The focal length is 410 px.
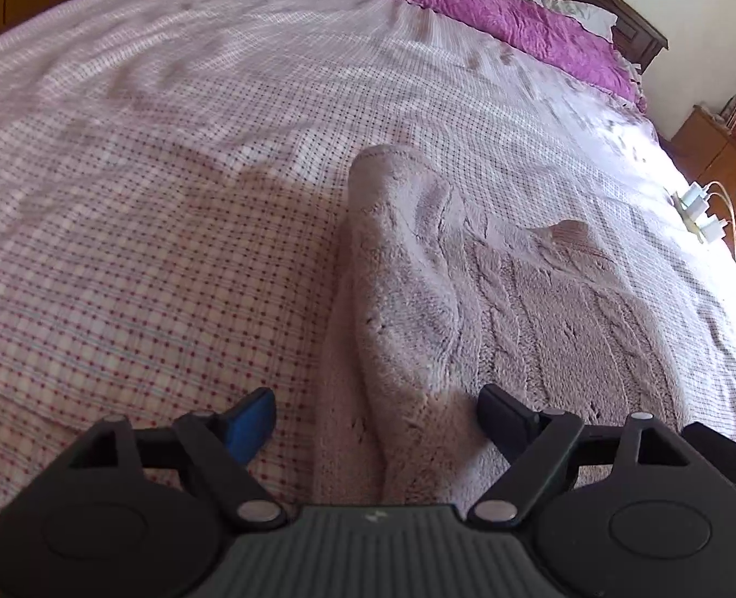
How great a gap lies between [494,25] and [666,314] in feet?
4.03

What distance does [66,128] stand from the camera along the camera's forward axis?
20.0 cm

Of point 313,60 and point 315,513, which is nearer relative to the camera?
point 315,513

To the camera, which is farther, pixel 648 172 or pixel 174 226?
pixel 648 172

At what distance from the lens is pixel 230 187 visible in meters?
0.23

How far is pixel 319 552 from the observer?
0.174 ft

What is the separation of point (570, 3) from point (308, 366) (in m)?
2.05

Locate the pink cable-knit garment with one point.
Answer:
(508, 309)

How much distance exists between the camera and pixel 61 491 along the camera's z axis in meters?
0.05

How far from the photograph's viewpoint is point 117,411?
0.13m

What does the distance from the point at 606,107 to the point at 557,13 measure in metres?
0.53

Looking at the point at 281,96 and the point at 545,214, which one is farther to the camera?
the point at 545,214

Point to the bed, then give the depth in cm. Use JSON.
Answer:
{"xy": [126, 244], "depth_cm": 17.6}

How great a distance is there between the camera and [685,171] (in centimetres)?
174.0

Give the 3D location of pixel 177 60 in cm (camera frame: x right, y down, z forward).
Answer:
(-18.2, -22.7, 30.4)

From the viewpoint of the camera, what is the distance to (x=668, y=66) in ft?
5.02

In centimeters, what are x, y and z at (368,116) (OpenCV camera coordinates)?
(0.0, -16.7, 34.4)

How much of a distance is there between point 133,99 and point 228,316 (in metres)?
0.21

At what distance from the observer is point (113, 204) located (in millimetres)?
188
